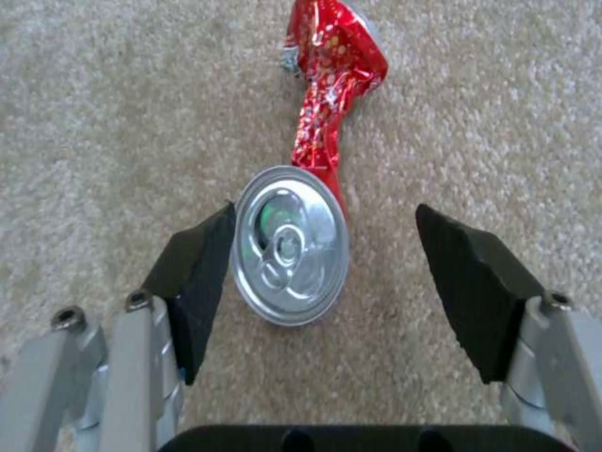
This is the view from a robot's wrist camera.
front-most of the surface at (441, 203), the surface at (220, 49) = The surface at (441, 203)
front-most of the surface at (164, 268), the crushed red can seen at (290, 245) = The surface at (164, 268)
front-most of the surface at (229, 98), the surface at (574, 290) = The surface at (574, 290)
